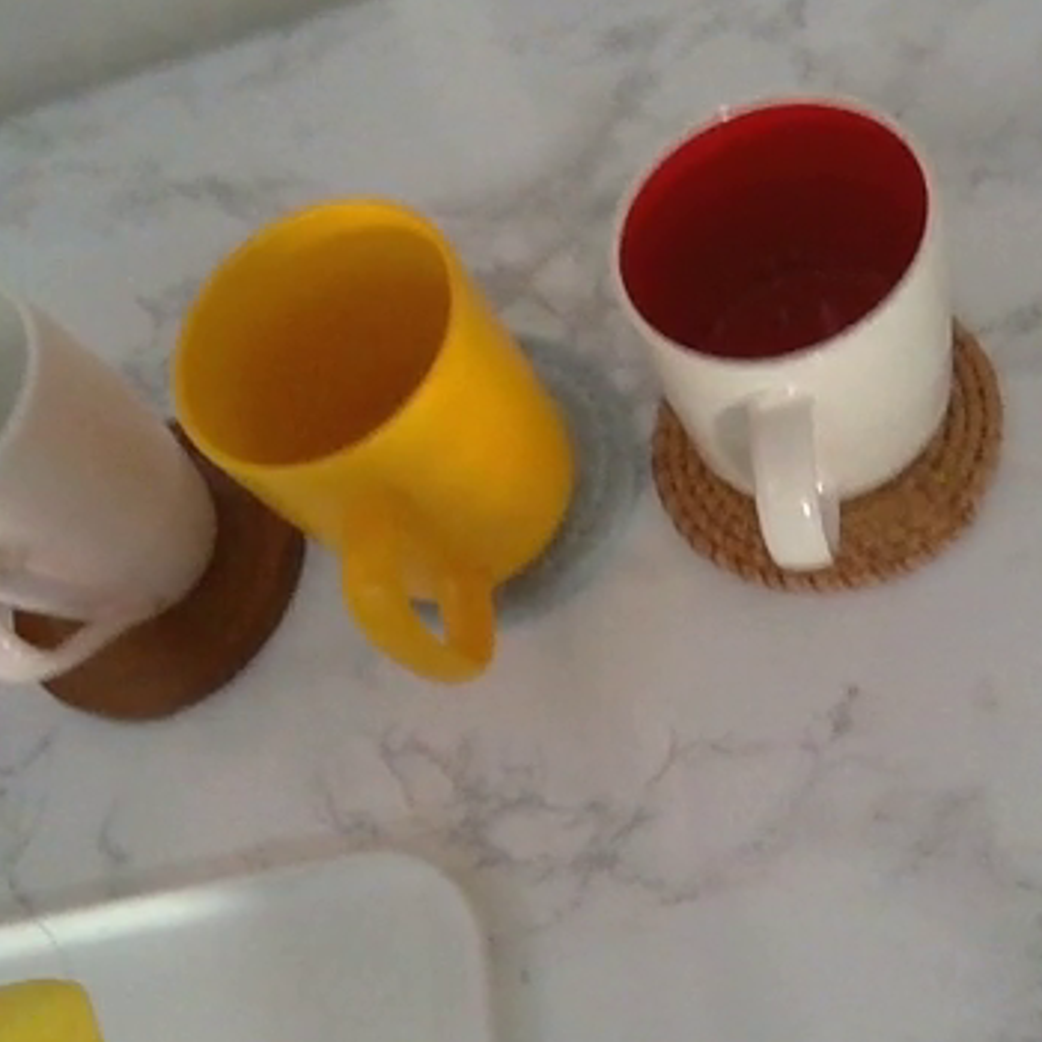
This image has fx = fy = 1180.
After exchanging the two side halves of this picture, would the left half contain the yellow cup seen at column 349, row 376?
No

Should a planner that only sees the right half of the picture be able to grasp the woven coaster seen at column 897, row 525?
Yes

